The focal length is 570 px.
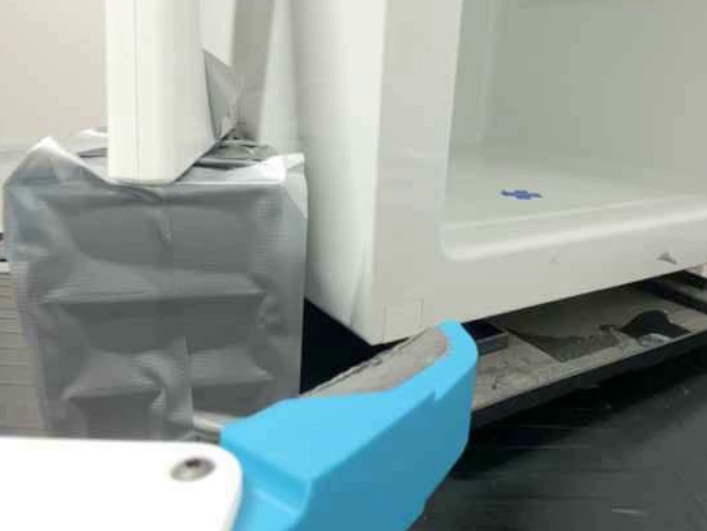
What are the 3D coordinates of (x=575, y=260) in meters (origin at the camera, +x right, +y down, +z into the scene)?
(0.111, -0.003, 0.279)

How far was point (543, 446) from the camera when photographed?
236 millimetres

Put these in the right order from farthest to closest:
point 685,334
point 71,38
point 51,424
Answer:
point 71,38 > point 685,334 > point 51,424

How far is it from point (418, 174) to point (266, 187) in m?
0.059

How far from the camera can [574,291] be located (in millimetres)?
285

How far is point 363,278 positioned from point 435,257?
32 mm

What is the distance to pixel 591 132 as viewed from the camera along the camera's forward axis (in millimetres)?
429

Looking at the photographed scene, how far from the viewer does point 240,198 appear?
0.195 meters

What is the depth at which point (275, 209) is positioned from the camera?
0.648 ft

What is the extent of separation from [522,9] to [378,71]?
0.339 m

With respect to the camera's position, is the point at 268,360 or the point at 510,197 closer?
the point at 268,360

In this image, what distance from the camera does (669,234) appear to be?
31.0 centimetres

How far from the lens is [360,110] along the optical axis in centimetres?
20.9

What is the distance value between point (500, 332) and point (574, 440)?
6.6 cm

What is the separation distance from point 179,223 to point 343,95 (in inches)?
3.06

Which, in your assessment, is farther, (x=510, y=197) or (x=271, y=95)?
(x=510, y=197)

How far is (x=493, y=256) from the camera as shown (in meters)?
0.250

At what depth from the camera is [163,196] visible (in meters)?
0.190

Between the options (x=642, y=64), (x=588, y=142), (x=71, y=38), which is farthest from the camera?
(x=71, y=38)

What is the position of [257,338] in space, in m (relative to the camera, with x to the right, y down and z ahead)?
(-0.036, 0.027, 0.214)

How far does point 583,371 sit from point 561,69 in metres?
0.296

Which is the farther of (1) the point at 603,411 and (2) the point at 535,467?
(1) the point at 603,411

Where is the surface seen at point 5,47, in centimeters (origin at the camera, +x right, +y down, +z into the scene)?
(-48.0, -30.3, 81.5)
